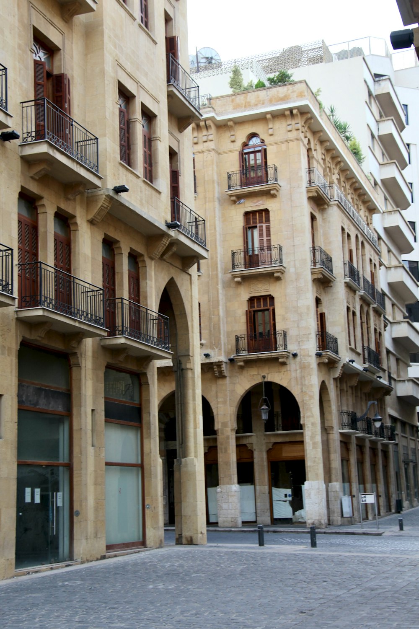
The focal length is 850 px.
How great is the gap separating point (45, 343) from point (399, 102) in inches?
2397

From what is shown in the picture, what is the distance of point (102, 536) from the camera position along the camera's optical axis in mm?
21078

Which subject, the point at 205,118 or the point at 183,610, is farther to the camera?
the point at 205,118

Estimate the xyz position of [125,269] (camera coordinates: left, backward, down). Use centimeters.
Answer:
(238, -2428, -129)

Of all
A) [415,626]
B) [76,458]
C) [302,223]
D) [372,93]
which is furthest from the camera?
[372,93]

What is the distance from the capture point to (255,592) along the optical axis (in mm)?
14547

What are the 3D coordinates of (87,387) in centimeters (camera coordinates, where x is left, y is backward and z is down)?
(302, -2119, 181)

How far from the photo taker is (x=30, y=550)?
18625 mm

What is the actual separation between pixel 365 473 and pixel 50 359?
1284 inches

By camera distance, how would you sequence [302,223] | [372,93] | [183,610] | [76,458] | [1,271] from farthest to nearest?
[372,93], [302,223], [76,458], [1,271], [183,610]

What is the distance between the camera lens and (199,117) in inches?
1190

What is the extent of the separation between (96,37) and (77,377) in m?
9.49

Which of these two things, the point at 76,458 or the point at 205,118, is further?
the point at 205,118

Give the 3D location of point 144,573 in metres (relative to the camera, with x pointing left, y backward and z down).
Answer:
(1.34, -17.64, 5.34)

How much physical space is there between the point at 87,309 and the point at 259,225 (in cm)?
2191

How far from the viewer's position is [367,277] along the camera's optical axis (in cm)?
5434

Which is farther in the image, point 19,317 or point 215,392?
point 215,392

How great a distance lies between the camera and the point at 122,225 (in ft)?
79.8

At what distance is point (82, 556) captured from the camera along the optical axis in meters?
20.1

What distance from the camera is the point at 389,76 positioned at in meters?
70.8

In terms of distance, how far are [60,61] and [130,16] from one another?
453cm

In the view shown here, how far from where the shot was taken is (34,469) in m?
19.2

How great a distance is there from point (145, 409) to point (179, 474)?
3828mm
